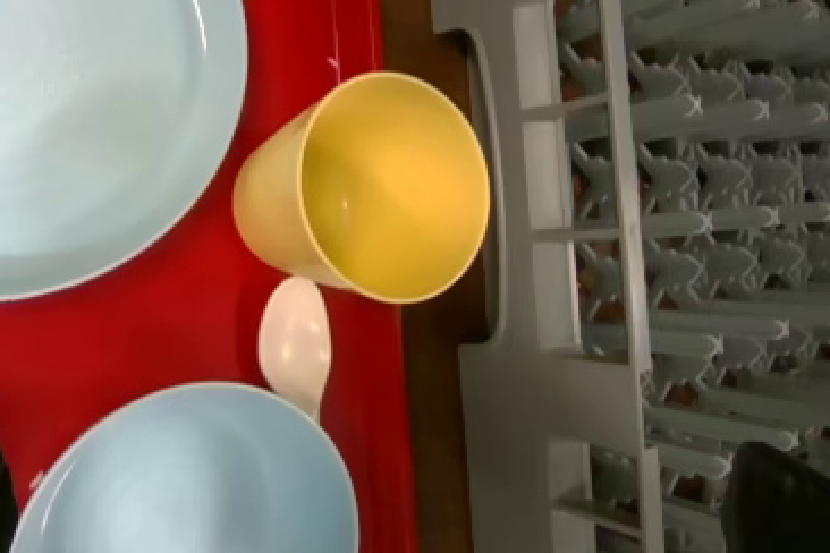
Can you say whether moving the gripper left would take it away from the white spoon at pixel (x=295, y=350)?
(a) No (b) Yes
a
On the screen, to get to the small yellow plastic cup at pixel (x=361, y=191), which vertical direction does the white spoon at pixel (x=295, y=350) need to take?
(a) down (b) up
b
